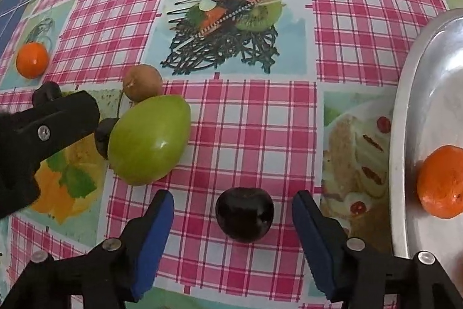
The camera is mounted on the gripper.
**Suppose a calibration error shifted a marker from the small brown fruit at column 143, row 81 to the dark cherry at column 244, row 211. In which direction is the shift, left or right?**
right

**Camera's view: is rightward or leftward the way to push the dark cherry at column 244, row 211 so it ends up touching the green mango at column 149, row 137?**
leftward

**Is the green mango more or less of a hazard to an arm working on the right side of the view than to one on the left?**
less

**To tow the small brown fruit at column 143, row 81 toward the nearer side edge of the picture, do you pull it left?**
yes

